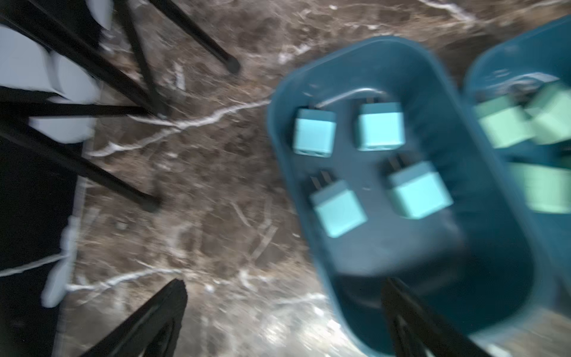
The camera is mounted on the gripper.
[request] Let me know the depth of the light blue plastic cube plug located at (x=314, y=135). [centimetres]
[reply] 21.8 cm.
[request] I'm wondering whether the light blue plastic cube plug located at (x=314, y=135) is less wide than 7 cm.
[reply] Yes.
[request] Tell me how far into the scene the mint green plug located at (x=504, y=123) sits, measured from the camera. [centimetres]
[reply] 19.9 cm.
